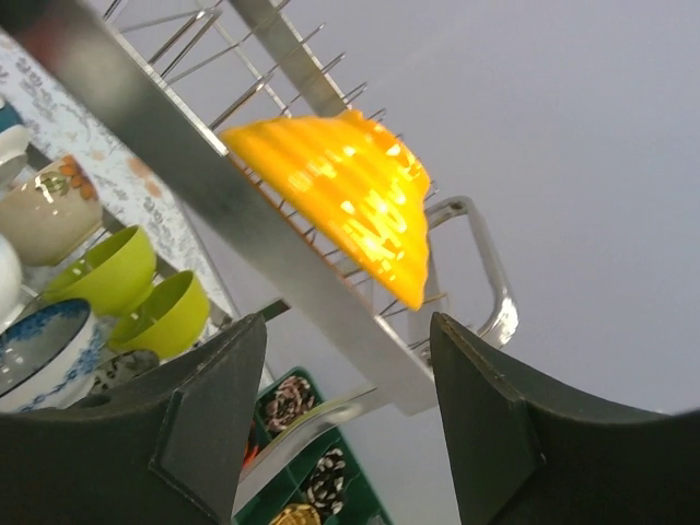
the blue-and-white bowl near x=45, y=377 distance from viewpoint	29.2 centimeters
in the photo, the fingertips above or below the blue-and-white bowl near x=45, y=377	above
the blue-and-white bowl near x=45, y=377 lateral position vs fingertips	left: 20.8 centimeters
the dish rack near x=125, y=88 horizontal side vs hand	left
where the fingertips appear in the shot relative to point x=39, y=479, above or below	above
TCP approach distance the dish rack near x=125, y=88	6.5 centimeters
